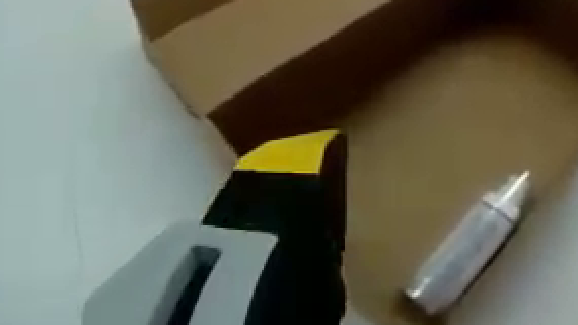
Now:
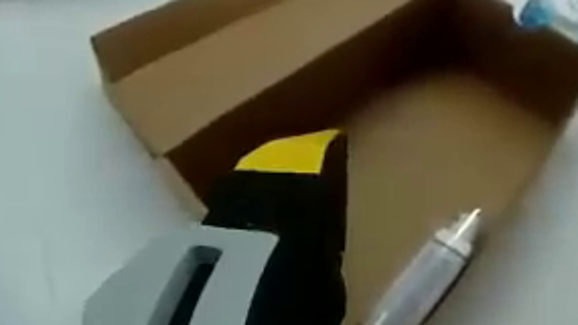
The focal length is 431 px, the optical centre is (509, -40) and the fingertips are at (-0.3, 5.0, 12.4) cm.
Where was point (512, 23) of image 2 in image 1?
out of view
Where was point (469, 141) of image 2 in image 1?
[521, 101]
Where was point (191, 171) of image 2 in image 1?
[233, 134]
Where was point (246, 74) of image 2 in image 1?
[293, 32]
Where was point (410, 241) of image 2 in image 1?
[457, 203]
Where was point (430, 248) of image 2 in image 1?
[478, 212]
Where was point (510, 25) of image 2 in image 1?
out of view
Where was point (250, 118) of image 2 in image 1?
[297, 77]
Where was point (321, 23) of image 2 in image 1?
out of view
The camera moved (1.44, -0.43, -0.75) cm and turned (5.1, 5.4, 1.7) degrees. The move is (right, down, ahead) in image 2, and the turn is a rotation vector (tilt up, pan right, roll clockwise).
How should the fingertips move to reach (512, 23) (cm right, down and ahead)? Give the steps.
In image 1: out of view, so can't triangulate
Depth by eye ≈ 37.3 cm
Right of the camera = (x - centre x) · depth / focal length = (512 - 509) · 37.3 / 431 = 0.3 cm
Down from the camera = (y - centre y) · depth / focal length = (23 - (-40)) · 37.3 / 431 = 5.5 cm
Offset = (right, down, depth) - fingertips = (0.3, 5.5, 37.3) - (-0.3, 5.0, 12.4) = (0.6, 0.5, 24.9) cm
Would closing now pinch that exact spot? no
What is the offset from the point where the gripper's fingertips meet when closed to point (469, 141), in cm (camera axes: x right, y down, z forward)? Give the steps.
In image 1: (521, 101)
Lens distortion: too large to triangulate
Depth by eye ≈ 33.5 cm
Right of the camera ≈ -3.3 cm
Down from the camera ≈ 15.0 cm
Offset = (right, down, depth) - fingertips = (-3.3, 15.0, 33.5) - (-0.3, 5.0, 12.4) = (-3.0, 10.0, 21.1) cm
Would closing now pinch that exact spot? no
